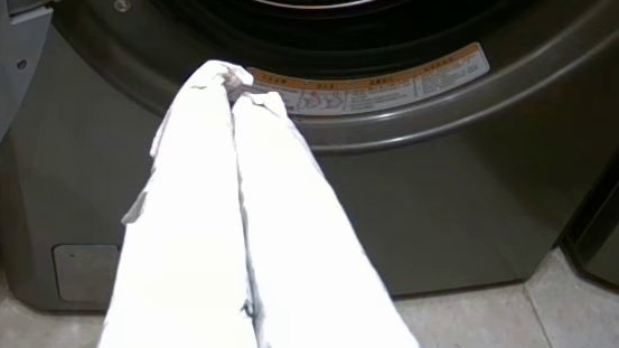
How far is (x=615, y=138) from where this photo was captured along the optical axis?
31.16 inches

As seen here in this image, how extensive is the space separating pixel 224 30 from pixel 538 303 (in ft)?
1.910

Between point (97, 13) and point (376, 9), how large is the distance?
27.9 cm

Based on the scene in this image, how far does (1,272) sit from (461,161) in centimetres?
55.5

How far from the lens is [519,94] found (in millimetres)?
705

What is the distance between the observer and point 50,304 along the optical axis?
2.663 feet

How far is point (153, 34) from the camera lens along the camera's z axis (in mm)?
589

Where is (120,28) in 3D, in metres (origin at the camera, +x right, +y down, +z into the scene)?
(-0.157, -0.120, 0.576)

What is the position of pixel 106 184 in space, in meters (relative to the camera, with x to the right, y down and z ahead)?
(-0.194, 0.010, 0.669)

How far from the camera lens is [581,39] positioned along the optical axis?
2.259ft

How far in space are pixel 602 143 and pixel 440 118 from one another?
19.2 cm

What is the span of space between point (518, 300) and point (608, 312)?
109 millimetres

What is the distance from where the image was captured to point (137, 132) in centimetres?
62.5

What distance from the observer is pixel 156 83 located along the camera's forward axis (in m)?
0.615

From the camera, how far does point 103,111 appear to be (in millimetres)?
600

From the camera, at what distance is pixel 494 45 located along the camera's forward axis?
69.0cm

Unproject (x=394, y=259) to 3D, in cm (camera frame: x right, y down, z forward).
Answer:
(8.9, 9.6, 86.4)

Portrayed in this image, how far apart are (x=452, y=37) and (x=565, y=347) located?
0.457m
